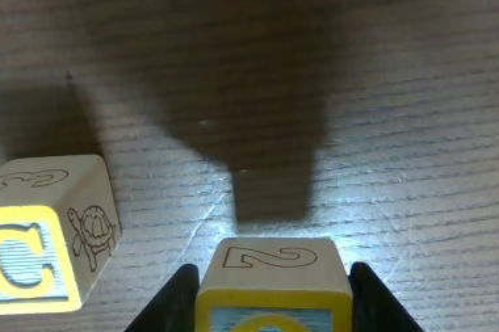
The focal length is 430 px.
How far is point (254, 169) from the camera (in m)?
0.123
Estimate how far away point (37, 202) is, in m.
0.095
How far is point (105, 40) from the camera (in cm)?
11.1
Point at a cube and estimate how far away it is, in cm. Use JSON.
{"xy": [29, 228], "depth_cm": 9.6}
